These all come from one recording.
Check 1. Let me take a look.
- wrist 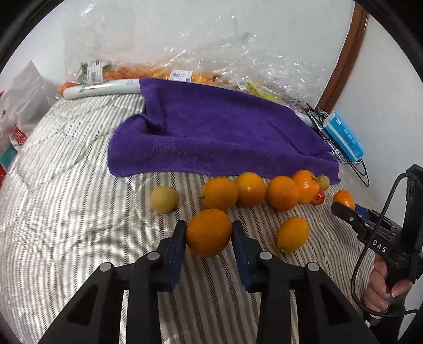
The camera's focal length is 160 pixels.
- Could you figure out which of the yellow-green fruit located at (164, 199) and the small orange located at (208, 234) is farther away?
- The yellow-green fruit
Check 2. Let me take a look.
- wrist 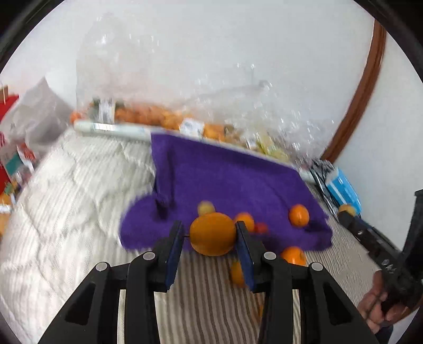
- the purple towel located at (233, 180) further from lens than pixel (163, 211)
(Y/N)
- Y
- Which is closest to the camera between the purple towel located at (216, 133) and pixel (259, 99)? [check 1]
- The purple towel located at (216, 133)
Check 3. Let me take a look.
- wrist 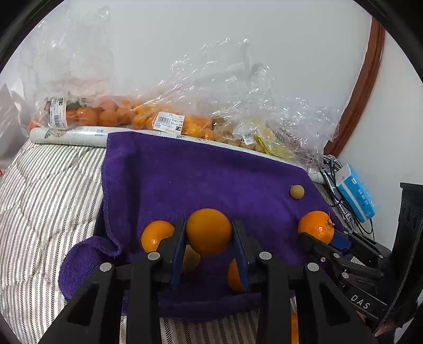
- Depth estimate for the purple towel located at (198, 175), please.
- 23.0 centimetres
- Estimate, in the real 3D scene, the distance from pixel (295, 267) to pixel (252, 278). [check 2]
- 2.5 centimetres
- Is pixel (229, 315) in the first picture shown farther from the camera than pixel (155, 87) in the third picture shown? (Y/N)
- N
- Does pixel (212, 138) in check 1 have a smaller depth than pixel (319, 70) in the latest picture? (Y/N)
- Y
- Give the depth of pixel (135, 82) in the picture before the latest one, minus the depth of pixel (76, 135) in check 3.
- 10.5 centimetres
